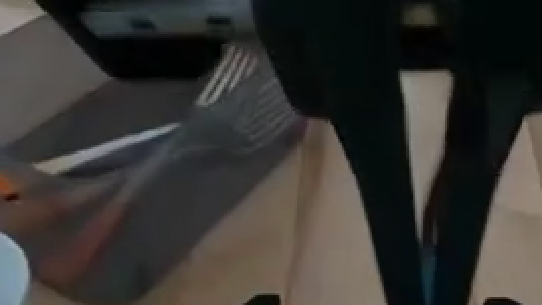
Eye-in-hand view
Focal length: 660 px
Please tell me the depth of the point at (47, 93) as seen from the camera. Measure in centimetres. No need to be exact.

37 cm

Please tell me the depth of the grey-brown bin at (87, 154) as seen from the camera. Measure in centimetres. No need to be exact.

35 cm

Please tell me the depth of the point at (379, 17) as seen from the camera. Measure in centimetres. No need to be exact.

13 cm

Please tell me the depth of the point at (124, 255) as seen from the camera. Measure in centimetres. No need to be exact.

28 cm

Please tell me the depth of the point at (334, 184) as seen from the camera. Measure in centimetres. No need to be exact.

36 cm

